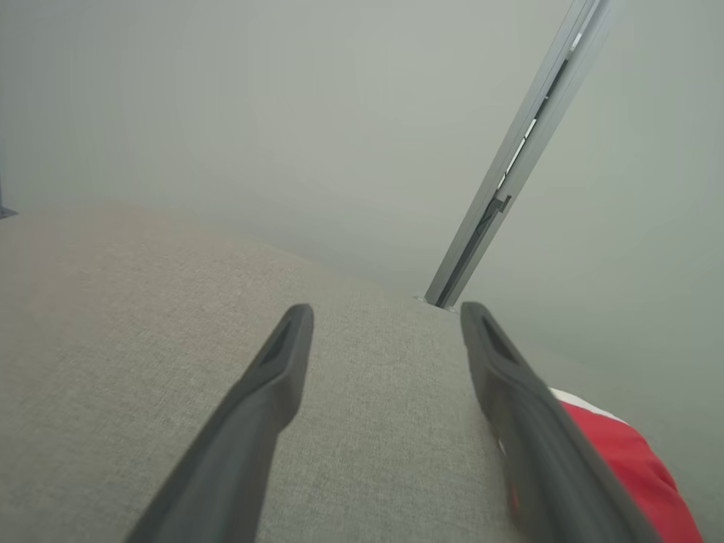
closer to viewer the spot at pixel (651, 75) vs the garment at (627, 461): the garment at (627, 461)
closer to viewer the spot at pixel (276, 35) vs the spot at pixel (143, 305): the spot at pixel (143, 305)
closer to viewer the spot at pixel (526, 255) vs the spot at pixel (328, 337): the spot at pixel (328, 337)
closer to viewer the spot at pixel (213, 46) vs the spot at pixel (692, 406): the spot at pixel (213, 46)
